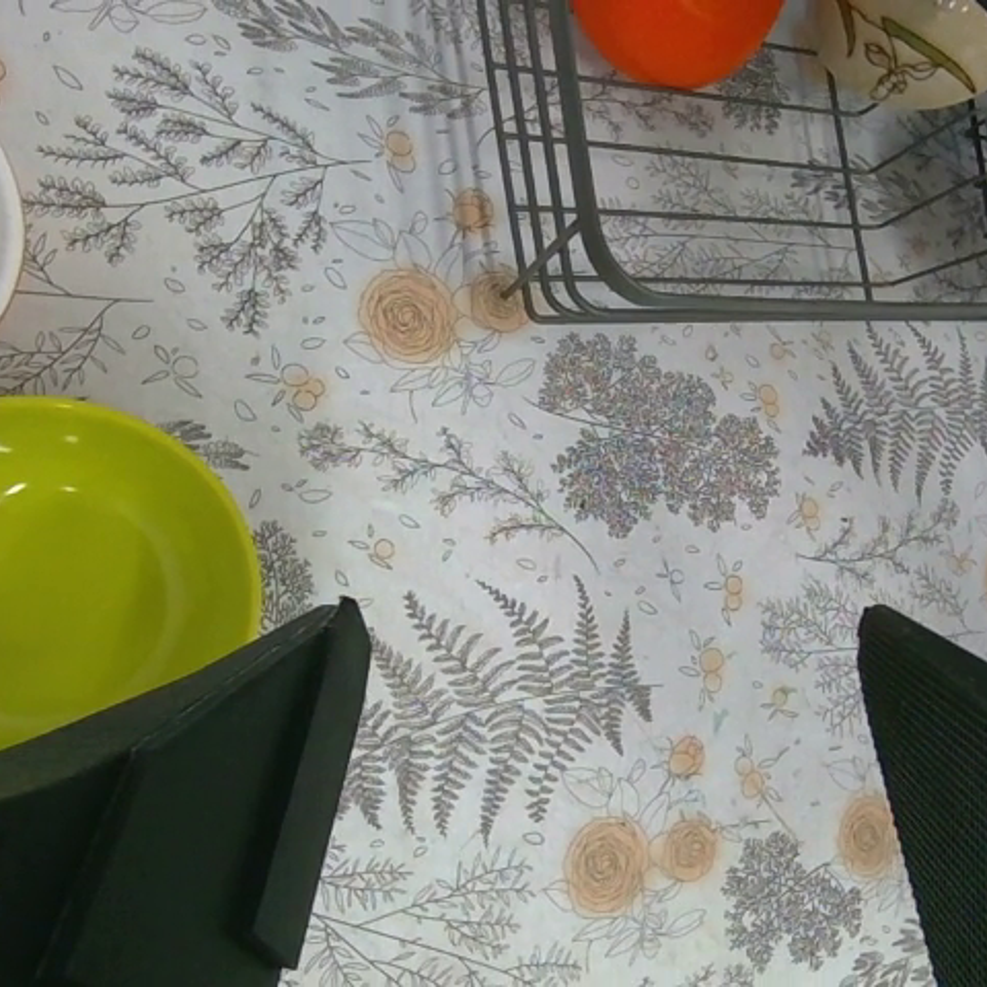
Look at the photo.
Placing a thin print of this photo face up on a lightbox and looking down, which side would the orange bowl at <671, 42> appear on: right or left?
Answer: right
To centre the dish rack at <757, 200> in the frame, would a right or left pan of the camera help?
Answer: right
